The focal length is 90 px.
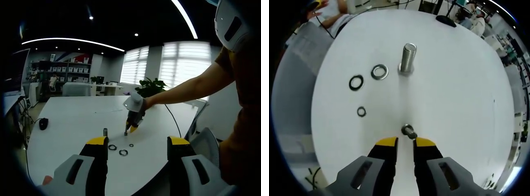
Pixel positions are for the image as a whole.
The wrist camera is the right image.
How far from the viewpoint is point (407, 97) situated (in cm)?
15.5

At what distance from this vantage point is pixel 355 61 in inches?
6.44

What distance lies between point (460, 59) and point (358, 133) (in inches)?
12.22

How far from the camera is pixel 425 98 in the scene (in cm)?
15.7

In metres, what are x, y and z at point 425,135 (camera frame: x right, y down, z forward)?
(0.042, 0.063, 0.143)

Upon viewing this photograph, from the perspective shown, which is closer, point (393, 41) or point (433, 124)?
point (433, 124)

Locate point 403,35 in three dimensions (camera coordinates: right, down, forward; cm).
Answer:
(0.4, -17.7, 19.0)

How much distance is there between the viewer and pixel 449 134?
146 millimetres

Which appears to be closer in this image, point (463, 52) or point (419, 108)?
point (419, 108)

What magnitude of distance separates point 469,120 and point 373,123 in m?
0.209

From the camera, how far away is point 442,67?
176 mm

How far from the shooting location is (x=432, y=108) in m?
0.154

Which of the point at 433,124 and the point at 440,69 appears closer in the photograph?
the point at 433,124

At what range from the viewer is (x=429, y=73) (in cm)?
16.8

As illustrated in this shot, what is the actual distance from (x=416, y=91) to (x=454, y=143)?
13.6 cm

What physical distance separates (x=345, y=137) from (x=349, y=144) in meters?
0.015

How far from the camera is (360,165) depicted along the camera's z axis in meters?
0.048
